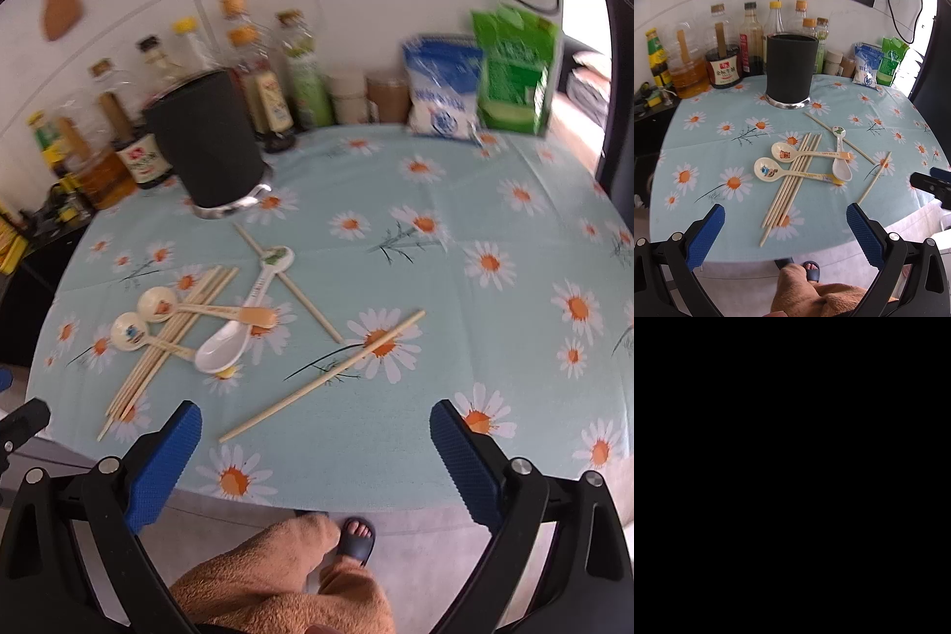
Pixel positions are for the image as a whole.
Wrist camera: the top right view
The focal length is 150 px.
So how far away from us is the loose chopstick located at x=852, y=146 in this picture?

0.30 m

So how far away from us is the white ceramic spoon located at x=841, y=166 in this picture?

0.27 m

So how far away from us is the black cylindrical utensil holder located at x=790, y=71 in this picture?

0.26 m

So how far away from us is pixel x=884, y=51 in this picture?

0.38 m

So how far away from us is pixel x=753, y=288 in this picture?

0.73 m

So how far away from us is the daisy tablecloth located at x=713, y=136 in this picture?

0.28 m

